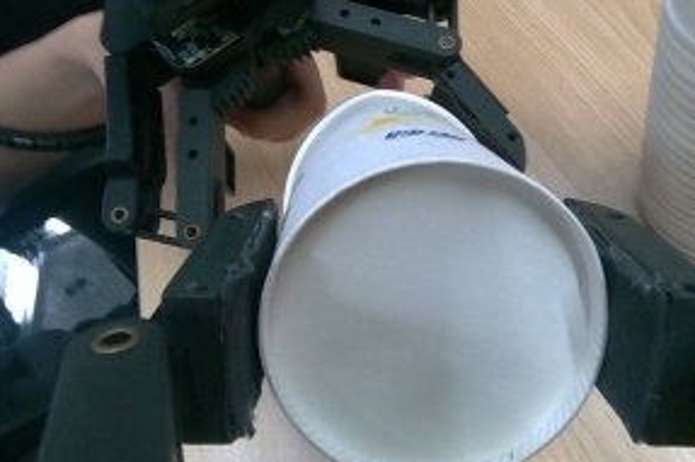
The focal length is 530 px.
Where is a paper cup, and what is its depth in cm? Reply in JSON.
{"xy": [432, 318], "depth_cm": 7.5}
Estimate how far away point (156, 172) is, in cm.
16.6
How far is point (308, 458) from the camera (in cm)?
21.6
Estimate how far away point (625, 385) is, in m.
0.077
